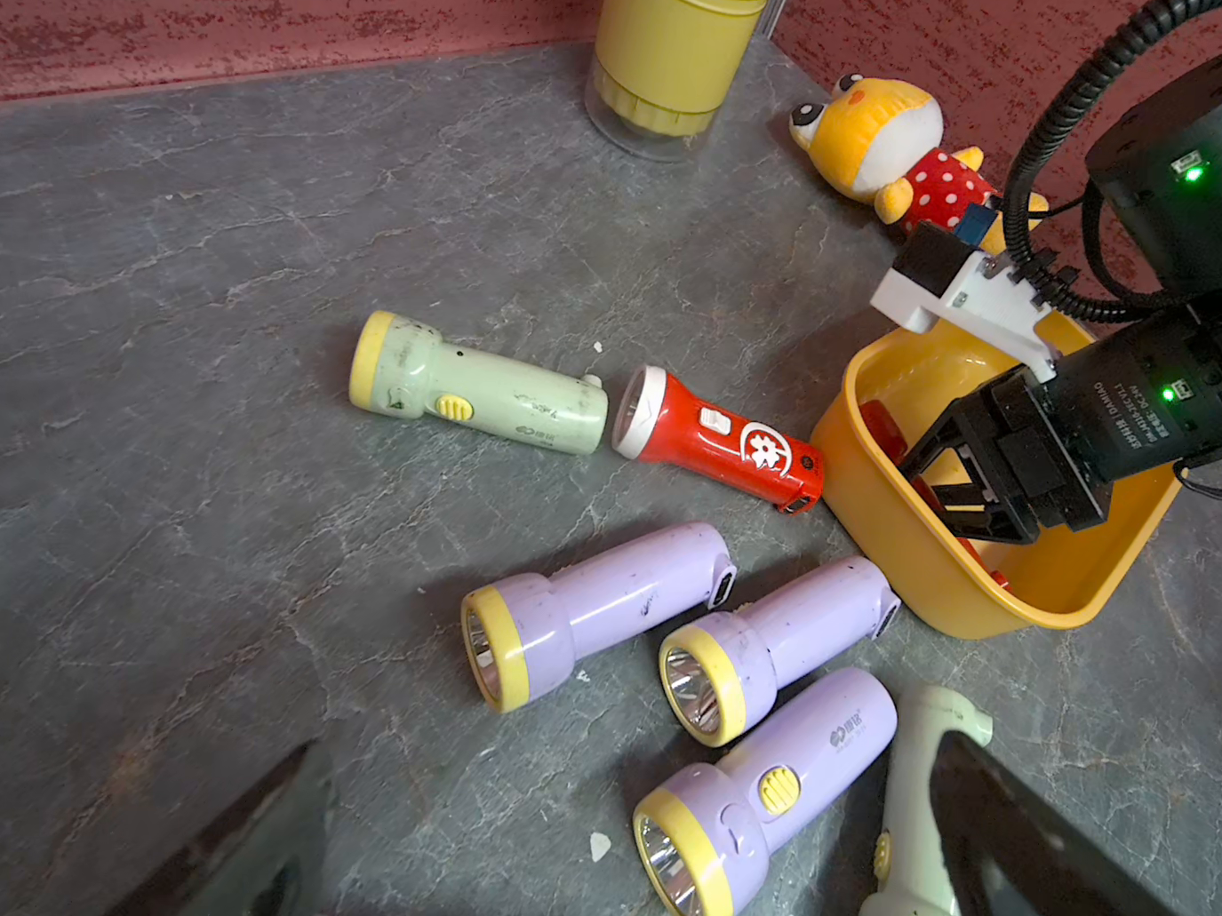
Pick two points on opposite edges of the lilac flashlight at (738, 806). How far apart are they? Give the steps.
Real span: about 12.0 cm
Endpoints: (657, 892), (866, 673)
Span in pixels = sqrt((866 - 657)^2 + (892 - 673)^2) = 303 px
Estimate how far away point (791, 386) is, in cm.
40.1
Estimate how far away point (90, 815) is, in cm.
19.7
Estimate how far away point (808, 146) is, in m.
0.531
